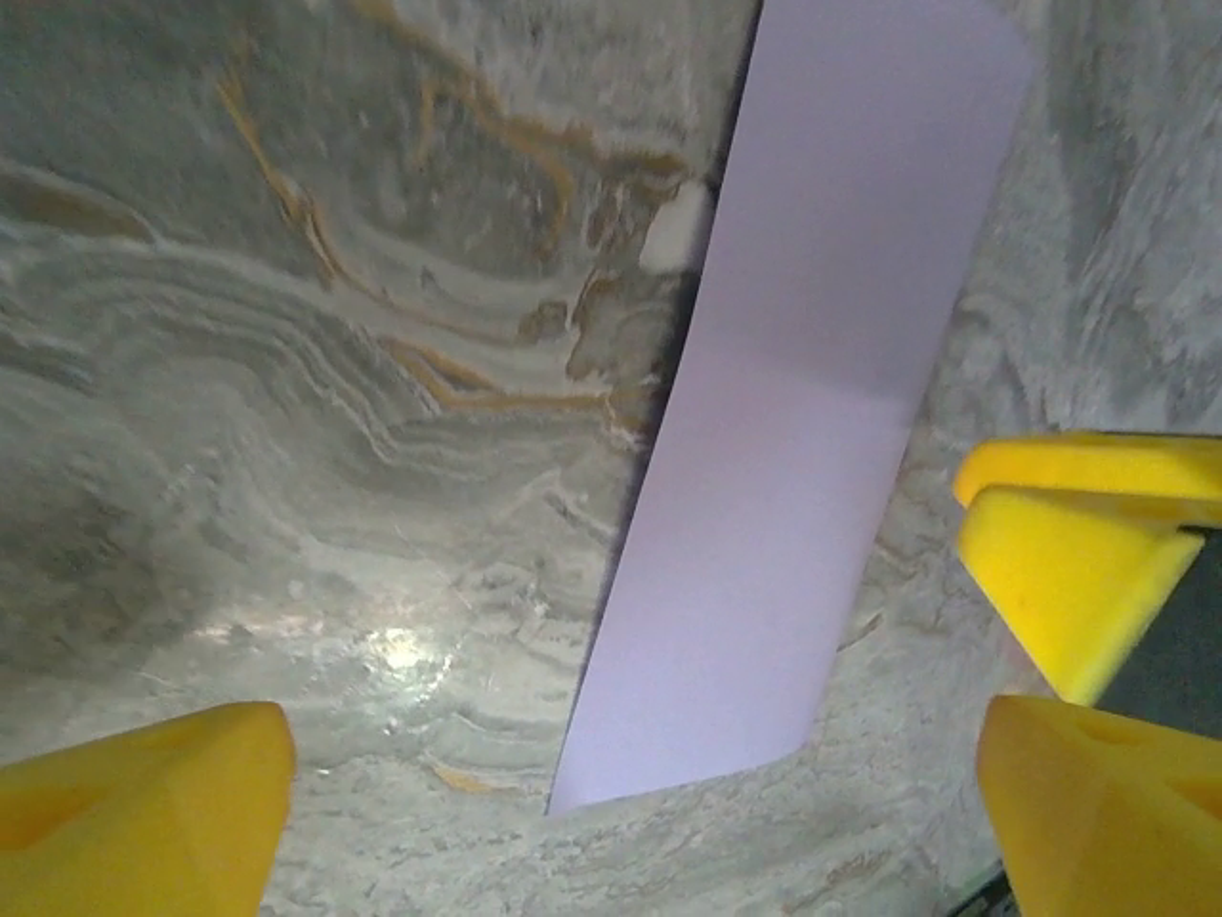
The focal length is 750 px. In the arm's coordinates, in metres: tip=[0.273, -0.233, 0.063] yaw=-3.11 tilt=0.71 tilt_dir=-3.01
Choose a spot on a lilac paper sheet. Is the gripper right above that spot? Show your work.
Lilac paper sheet: at (881, 104)
Where the gripper would land: (443, 584)
Error right in the image ≈ 0.111 m
Error up in the image ≈ 0.079 m
Image right, in the arm's axes = (cos(yaw), sin(yaw)) = (cos(-3.11), sin(-3.11)) = (-1.000, -0.032)
Image up, in the arm's axes = (-sin(yaw), cos(yaw)) = (0.032, -1.000)
Move = error right * image right + error up * image up = 0.111 * (-1.000, -0.032) + 0.079 * (0.032, -1.000) = (-0.108, -0.083) m
Target = tip + move = (0.273, -0.233) + (-0.108, -0.083) = (0.165, -0.316) m
Length of the move = sqrt((-0.108)^2 + (-0.083)^2) = 0.136 m
Lined up (within 0.02 m)? 0.136 >= 0.02, so no
